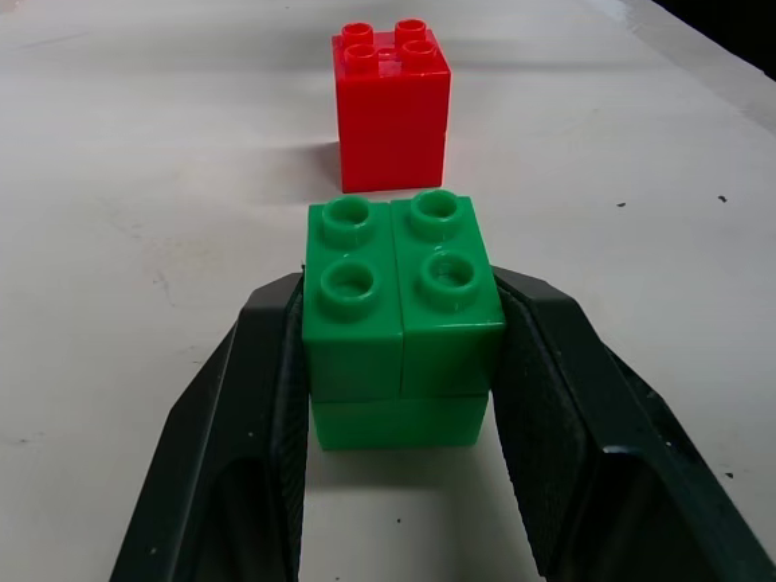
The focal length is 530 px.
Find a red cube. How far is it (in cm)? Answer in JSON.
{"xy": [390, 105], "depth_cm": 14.4}
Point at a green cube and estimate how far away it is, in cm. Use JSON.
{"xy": [408, 315], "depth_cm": 8.0}
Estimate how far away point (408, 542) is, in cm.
8.7
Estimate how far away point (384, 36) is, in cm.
15.9
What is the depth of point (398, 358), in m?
0.082
